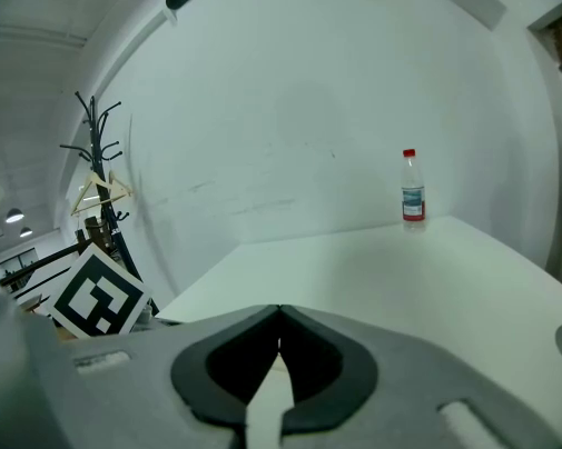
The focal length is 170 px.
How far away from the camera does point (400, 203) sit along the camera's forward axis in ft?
1.571

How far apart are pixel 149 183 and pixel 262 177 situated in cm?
71.7

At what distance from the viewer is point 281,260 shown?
0.485 m

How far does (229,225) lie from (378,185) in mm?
588

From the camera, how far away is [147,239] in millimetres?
956

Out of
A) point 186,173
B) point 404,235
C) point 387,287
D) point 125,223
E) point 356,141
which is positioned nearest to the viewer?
point 387,287

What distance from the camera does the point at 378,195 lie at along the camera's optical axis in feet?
1.620

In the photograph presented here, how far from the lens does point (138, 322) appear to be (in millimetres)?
99

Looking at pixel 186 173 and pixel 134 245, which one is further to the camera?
pixel 134 245

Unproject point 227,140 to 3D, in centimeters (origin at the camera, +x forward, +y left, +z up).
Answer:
(59.2, 20.8, 32.6)

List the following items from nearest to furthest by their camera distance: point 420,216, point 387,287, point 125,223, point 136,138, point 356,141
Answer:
point 387,287 → point 420,216 → point 356,141 → point 136,138 → point 125,223

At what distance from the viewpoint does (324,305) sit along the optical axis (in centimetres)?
27.9

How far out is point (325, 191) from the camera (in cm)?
54.4

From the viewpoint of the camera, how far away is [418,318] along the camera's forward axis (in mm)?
184

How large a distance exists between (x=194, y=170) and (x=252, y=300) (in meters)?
0.618

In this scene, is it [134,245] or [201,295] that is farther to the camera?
[134,245]

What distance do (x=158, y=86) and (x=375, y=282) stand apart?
122.9 centimetres

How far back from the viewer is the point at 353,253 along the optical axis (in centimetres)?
41.2

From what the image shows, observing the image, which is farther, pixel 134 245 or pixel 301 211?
pixel 134 245

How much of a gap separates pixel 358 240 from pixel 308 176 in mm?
263

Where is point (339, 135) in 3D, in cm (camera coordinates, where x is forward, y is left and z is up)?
(47.8, -18.8, 28.4)

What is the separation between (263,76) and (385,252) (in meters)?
0.692

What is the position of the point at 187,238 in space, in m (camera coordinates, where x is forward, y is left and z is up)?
(0.808, 0.488, -0.075)
